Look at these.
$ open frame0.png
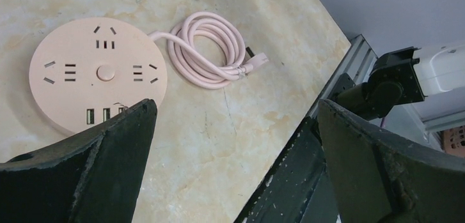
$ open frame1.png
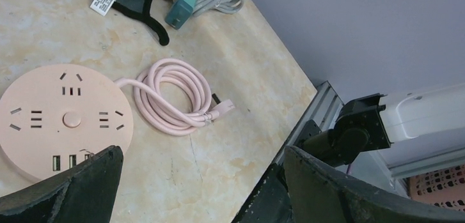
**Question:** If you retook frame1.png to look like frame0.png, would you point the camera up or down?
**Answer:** down

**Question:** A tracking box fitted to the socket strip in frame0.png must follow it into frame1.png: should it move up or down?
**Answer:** down

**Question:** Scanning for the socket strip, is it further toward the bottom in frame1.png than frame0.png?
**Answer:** yes

